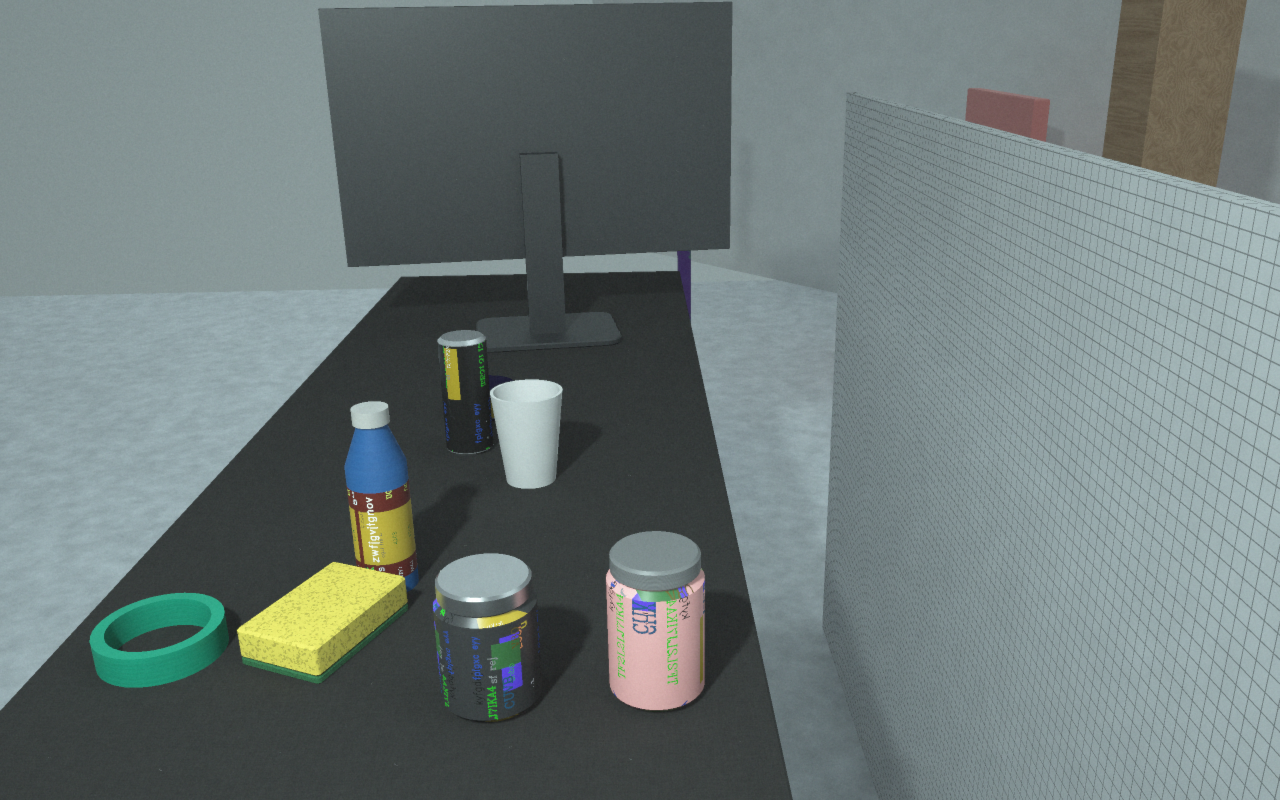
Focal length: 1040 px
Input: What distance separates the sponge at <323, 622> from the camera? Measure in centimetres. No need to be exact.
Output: 78 cm.
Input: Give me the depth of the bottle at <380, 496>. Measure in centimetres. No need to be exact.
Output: 85 cm.
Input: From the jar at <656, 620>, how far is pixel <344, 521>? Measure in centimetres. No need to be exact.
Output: 44 cm.
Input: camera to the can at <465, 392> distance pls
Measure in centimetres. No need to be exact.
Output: 114 cm.
